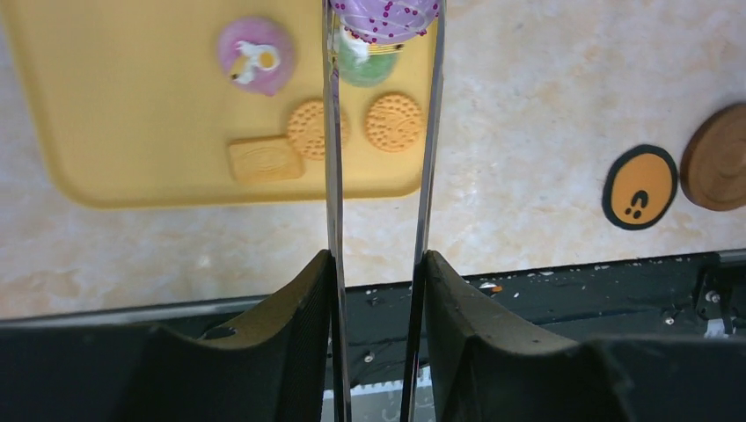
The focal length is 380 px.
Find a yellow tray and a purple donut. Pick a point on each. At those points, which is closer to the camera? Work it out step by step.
Yellow tray: pixel (141, 112), depth ≈ 29.3 cm
Purple donut: pixel (384, 22), depth ≈ 16.9 cm
Depths: 16.9 < 29.3
Closer: purple donut
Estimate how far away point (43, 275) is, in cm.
32.7
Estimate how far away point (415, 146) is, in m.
0.332
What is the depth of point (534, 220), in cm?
37.8
